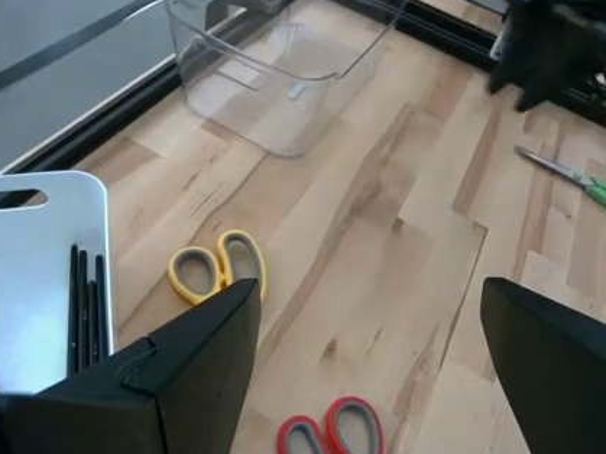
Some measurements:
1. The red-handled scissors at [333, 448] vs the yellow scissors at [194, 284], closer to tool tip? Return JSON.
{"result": "red-handled scissors"}
